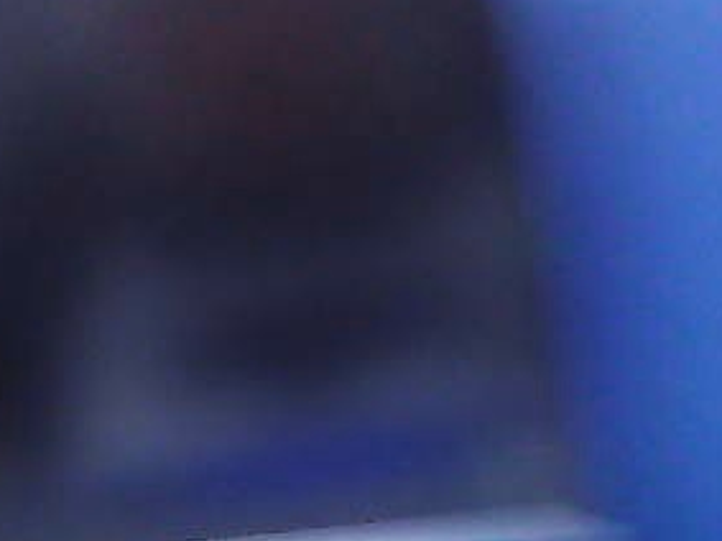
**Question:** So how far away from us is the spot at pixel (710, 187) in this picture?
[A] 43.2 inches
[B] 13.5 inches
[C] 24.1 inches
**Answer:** C

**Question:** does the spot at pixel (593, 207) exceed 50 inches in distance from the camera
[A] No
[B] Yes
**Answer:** A

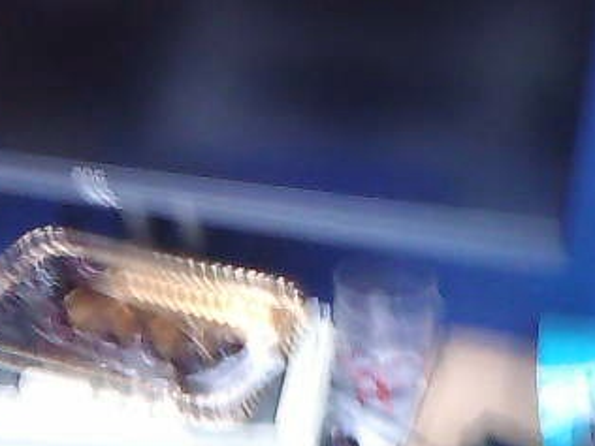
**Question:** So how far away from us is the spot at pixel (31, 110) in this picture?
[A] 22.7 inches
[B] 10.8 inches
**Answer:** A

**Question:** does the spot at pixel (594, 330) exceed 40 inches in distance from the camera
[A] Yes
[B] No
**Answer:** B

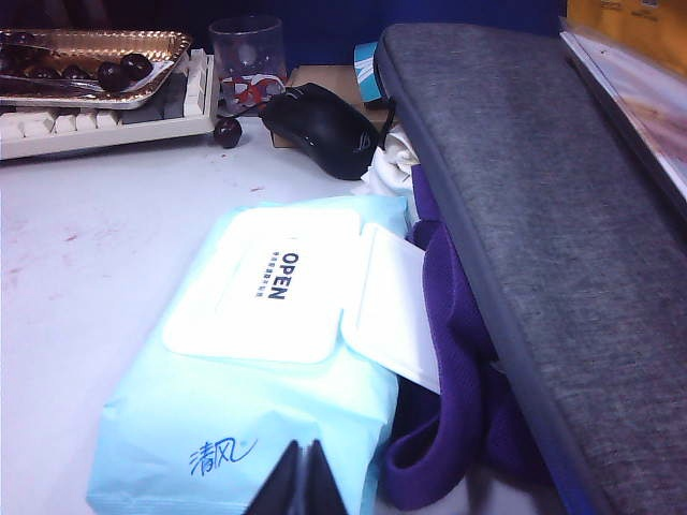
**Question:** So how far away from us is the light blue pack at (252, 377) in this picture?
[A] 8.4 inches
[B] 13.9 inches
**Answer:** A

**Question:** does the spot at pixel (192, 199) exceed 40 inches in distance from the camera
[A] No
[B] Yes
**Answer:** A

